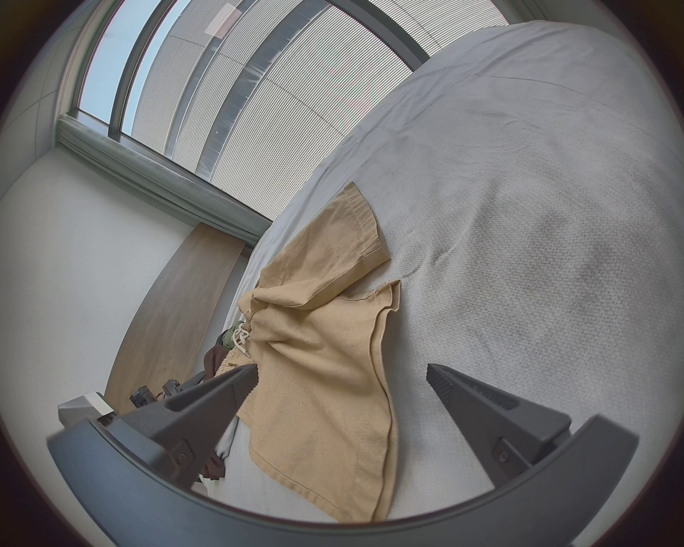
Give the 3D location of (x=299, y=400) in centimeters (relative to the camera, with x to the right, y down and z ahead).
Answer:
(-4.7, 14.3, 18.1)

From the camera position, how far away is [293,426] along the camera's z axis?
0.168 metres

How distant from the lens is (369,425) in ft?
0.358

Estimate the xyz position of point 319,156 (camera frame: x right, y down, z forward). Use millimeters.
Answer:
(-137, -722, 1024)

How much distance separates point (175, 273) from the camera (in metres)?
0.866

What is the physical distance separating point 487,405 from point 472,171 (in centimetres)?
17.4

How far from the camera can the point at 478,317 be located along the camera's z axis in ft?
0.295

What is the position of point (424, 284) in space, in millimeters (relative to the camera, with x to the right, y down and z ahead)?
(61, 8, 130)

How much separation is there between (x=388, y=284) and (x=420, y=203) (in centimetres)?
9.0

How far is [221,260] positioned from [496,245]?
1378 mm

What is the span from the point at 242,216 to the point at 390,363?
1344 millimetres

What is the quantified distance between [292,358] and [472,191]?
0.244 meters

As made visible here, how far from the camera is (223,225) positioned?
1.168 meters

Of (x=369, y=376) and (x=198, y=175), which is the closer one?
(x=369, y=376)

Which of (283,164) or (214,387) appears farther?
(283,164)

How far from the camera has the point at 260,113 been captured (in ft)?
2.640

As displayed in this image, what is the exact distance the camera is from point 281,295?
23.3 centimetres

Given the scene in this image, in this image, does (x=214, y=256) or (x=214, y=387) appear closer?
(x=214, y=387)

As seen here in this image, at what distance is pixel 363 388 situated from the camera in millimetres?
125

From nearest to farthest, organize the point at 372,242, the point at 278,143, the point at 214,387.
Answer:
the point at 214,387 → the point at 372,242 → the point at 278,143

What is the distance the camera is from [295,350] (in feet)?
0.665

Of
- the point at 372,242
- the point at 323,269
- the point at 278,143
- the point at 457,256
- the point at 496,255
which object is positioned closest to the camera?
the point at 496,255

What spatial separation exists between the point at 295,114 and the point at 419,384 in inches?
49.41
